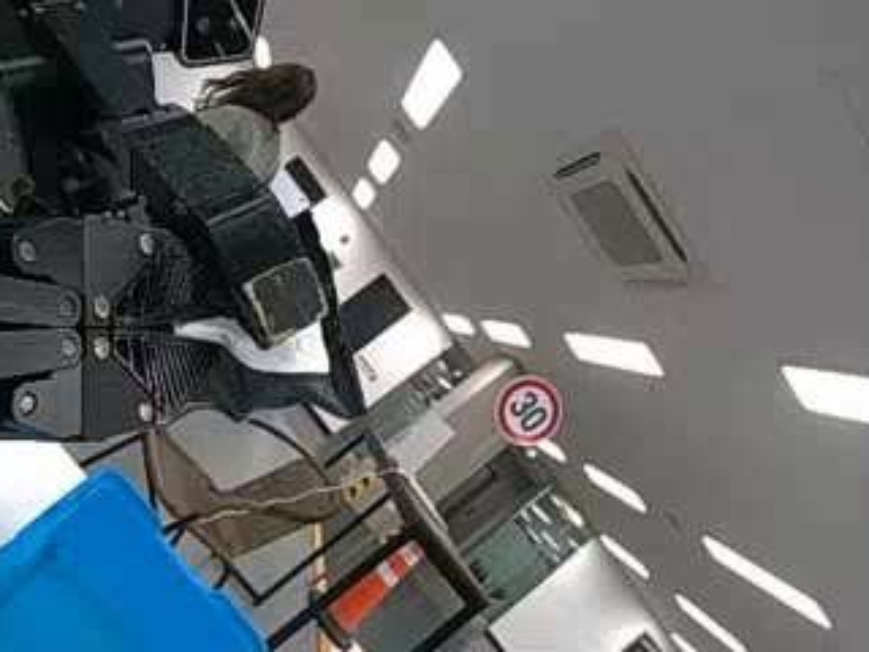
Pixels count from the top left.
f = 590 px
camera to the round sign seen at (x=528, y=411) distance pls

3804 mm, roughly.

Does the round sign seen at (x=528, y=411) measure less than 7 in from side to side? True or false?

False.

